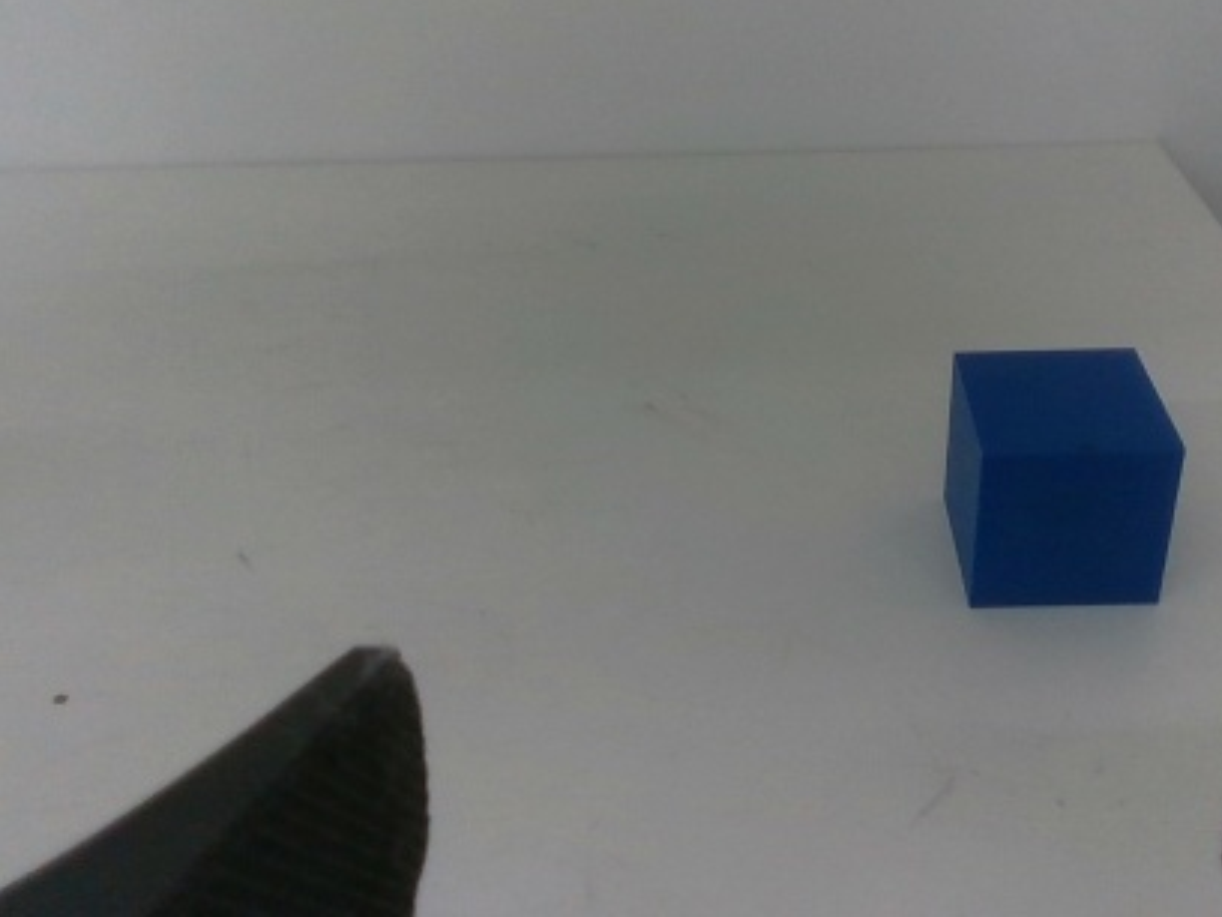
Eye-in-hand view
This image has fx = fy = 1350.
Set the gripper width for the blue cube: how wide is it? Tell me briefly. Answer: 2.5 inches, roughly.
